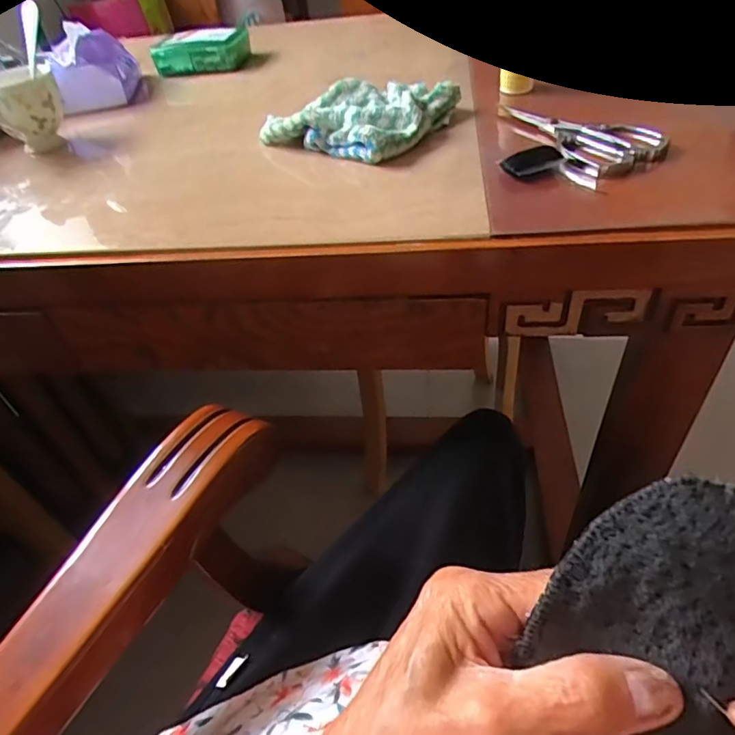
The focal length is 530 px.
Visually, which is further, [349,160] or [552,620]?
[349,160]

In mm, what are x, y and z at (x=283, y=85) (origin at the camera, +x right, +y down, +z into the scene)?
(-121, -407, 769)

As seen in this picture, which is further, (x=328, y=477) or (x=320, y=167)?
(x=328, y=477)

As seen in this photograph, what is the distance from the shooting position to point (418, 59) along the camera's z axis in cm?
76.3

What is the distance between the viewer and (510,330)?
1.519 feet

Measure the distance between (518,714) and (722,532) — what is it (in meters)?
0.08

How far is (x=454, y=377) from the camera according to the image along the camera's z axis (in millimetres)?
1333

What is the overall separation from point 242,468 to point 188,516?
0.05 meters

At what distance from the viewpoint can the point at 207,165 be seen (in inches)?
21.43

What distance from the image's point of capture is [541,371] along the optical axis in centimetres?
120.5

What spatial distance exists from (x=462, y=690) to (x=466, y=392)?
3.872ft

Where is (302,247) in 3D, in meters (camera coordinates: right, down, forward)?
(-0.050, -0.093, 0.413)

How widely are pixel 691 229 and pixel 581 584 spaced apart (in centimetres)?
31.8

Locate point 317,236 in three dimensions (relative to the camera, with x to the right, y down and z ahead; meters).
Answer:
(-0.040, -0.106, 0.430)

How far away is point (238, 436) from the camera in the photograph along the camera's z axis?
0.37m

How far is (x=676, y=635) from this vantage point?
161mm

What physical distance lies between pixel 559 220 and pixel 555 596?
31.3cm

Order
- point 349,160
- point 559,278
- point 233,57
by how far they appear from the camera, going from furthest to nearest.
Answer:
point 233,57
point 559,278
point 349,160

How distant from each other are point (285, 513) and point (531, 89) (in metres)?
0.77

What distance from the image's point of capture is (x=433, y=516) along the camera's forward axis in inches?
18.50

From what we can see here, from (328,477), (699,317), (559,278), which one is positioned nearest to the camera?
(699,317)

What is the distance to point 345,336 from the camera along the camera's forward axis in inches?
18.43
